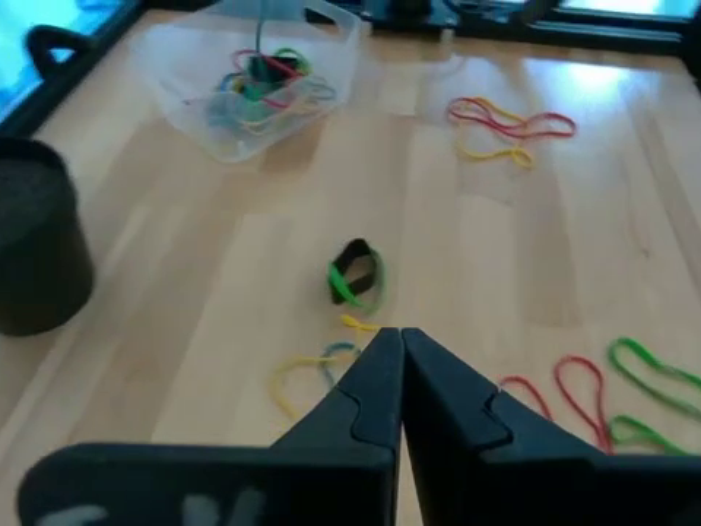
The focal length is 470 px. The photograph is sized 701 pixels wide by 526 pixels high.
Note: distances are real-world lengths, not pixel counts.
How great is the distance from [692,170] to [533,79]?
0.198 meters

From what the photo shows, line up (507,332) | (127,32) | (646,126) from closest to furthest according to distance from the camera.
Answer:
1. (507,332)
2. (646,126)
3. (127,32)

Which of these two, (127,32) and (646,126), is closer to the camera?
(646,126)

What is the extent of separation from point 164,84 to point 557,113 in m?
0.441

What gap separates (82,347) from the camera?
326 millimetres

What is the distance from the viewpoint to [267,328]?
1.116 ft

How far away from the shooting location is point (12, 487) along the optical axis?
10.53 inches

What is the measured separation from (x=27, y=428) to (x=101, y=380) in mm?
49

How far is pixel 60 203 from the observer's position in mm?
291

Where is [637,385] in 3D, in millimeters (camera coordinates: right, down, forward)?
(195, 83, 322)

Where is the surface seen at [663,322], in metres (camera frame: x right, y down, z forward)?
(0.234, 0.044, 0.354)

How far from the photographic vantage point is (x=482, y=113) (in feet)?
1.696

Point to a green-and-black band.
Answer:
(357, 275)

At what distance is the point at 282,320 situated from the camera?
1.132 ft

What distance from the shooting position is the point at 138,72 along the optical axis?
0.552m

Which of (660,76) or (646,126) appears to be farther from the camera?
(660,76)

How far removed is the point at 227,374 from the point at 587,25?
2.081ft

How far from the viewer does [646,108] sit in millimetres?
533
